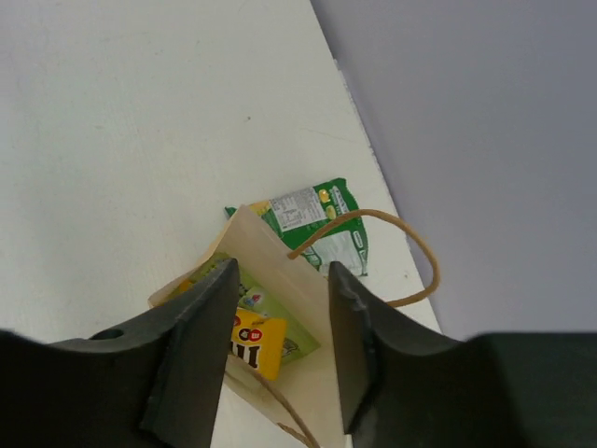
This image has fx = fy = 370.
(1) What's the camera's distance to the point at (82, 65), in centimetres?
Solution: 42.7 centimeters.
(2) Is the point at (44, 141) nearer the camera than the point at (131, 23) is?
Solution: Yes.
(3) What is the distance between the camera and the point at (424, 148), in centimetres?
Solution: 46.5 centimeters.
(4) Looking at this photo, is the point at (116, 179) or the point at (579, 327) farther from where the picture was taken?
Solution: The point at (116, 179).
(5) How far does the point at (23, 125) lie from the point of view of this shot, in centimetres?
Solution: 38.8 centimeters.
